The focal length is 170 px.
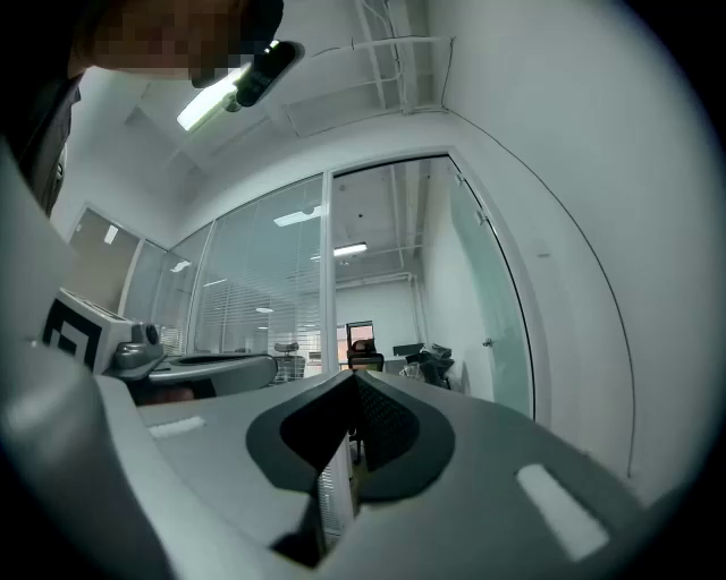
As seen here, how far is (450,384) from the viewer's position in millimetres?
2535

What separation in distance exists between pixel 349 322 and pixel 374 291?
1.179 meters

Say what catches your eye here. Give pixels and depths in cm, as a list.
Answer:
- small handle (489, 342): 134.1 cm

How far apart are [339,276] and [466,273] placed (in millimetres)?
3987

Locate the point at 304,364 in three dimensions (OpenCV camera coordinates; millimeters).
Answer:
(-305, 415, 862)

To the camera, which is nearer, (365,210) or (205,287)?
(205,287)

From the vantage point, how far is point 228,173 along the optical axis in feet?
6.239

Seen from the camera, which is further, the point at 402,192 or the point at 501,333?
the point at 402,192

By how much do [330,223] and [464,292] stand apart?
1899 millimetres

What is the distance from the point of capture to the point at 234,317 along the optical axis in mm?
1078

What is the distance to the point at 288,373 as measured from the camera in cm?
87.0

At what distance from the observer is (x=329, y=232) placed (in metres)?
1.062

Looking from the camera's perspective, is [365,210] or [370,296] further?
[370,296]

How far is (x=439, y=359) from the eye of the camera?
2394 mm

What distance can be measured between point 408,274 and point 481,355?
11.079 ft

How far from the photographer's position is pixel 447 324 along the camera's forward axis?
290.9 centimetres

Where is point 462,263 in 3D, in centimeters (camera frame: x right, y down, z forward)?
(130.9, -31.7, 202.2)

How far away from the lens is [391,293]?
16.378 ft
